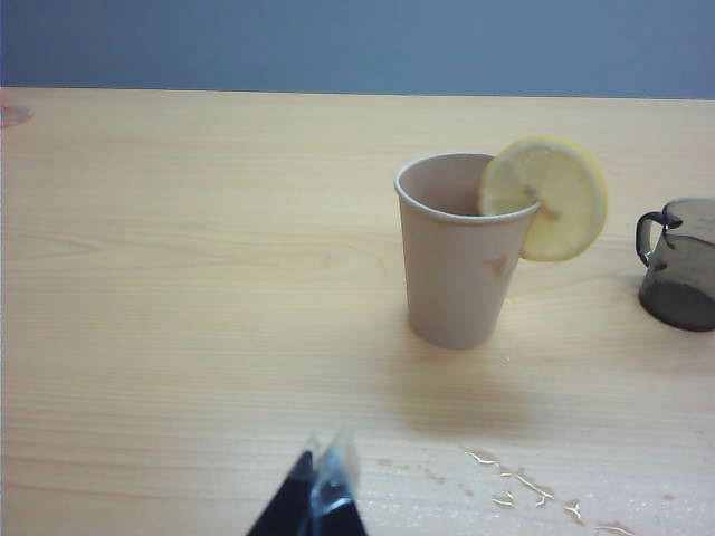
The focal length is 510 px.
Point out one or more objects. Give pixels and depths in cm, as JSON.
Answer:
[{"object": "beige paper cup", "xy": [458, 262], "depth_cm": 24.8}, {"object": "lemon slice", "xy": [549, 197], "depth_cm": 23.6}]

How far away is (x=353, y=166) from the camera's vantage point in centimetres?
49.1

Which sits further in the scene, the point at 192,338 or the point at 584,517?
the point at 192,338

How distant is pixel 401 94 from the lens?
674 mm

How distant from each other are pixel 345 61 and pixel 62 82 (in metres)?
0.39

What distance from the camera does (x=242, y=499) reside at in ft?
0.72

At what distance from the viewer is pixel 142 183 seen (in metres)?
0.46

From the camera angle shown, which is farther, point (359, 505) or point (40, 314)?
point (40, 314)

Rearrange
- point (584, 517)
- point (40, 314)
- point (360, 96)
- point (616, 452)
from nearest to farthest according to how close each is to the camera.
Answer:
point (584, 517), point (616, 452), point (40, 314), point (360, 96)

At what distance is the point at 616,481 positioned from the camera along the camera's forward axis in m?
0.23

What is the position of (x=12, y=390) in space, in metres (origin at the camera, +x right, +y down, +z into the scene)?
(-0.186, 0.064, 0.268)

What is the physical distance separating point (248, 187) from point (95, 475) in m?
0.28

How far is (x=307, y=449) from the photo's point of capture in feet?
0.79

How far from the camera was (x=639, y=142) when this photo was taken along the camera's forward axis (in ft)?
1.77

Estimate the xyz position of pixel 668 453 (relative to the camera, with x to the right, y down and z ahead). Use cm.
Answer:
(14.0, 8.6, 23.6)

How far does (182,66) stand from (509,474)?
0.64m

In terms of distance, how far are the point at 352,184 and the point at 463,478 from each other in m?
0.30

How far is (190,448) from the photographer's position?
0.786ft
